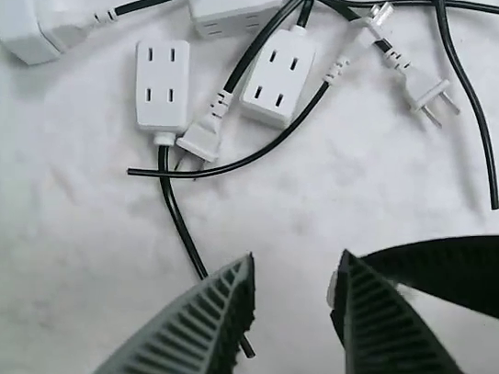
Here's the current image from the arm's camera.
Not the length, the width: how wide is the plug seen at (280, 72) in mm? 29 mm
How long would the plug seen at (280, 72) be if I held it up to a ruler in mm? 58 mm
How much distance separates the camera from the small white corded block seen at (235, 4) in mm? 216 mm
